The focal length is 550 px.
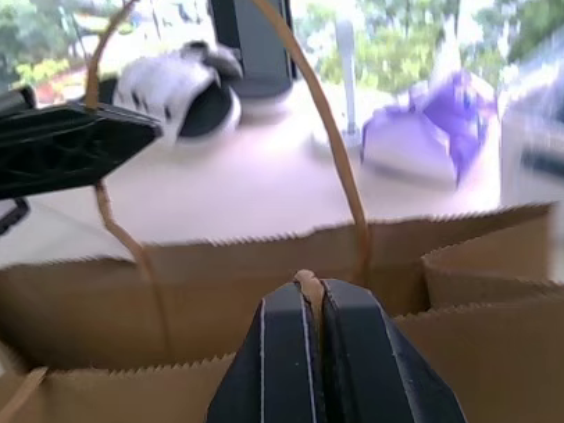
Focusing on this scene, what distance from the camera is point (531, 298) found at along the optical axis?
11.3 cm

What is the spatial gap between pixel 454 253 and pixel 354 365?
0.305ft

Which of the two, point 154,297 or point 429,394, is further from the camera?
point 154,297

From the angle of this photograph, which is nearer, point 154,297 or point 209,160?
point 154,297

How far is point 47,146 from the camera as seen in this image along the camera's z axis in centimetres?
19.7

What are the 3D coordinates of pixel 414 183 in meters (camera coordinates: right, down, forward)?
(0.118, -0.024, 0.493)

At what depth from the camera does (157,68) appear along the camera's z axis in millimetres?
629

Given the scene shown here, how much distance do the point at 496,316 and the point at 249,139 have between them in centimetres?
53.6

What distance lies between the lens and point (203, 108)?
62.8 centimetres

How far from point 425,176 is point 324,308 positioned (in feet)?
1.380

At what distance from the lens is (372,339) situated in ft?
0.243

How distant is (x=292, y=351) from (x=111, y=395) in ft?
0.205

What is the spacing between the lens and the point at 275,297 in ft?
0.292

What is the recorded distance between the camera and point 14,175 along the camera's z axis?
20.1cm

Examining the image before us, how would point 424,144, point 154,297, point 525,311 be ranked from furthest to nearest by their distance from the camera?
point 424,144 > point 154,297 > point 525,311

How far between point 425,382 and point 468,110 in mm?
476

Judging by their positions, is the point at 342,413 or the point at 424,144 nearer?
the point at 342,413

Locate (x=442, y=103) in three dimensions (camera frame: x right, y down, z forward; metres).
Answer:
(0.141, -0.095, 0.493)

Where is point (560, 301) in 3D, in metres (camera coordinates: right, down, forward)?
(0.058, 0.019, 0.114)

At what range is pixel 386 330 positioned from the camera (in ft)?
0.250

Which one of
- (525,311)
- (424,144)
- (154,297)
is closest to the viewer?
(525,311)

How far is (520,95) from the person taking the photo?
1.310ft

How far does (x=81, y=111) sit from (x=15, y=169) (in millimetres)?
33
